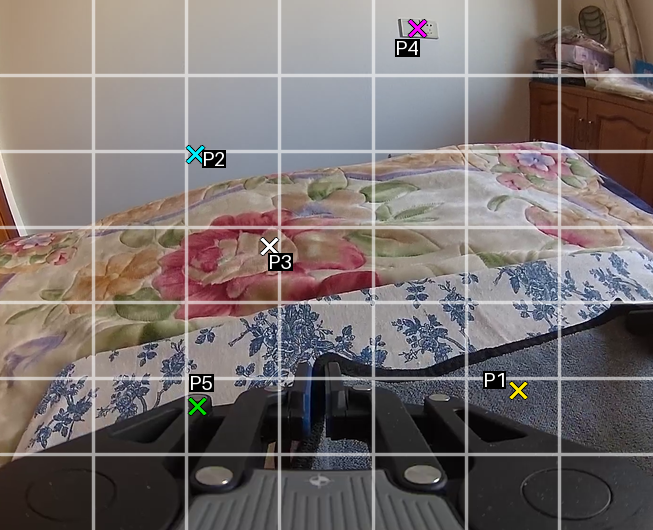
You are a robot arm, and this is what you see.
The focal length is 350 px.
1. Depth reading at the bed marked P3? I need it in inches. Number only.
17.7
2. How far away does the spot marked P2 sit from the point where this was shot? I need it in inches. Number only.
51.2
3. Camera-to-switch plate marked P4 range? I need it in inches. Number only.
46.7
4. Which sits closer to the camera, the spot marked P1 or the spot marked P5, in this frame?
spot marked P5
